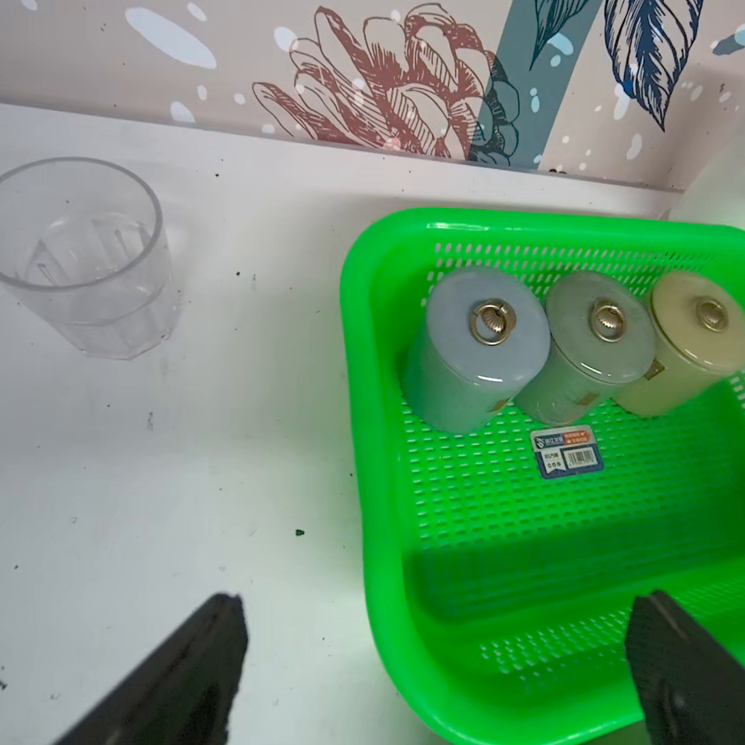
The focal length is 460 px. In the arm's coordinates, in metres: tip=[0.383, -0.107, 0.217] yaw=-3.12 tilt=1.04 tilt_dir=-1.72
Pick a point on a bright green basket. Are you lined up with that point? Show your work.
Bright green basket: pixel (360, 375)
Going straight down, the gripper lands at: (367, 627)
Gap right in the image ≈ -0.013 m
Gap up in the image ≈ 0.103 m
Image right, in the arm's axes = (cos(yaw), sin(yaw)) = (cos(-3.12), sin(-3.12)) = (-1.000, -0.022)
Image up, in the arm's axes = (-sin(yaw), cos(yaw)) = (0.022, -1.000)
Move = gap right × image right + gap up × image up = -0.013 × (-1.000, -0.022) + 0.103 × (0.022, -1.000) = (0.015, -0.103) m
Goal = tip + move = (0.383, -0.107) + (0.015, -0.103) = (0.398, -0.210) m
Distance to move = √(0.015² + (-0.103)²) = 0.104 m
Lined up (within 0.02 m)? 0.104 ≥ 0.02, so no
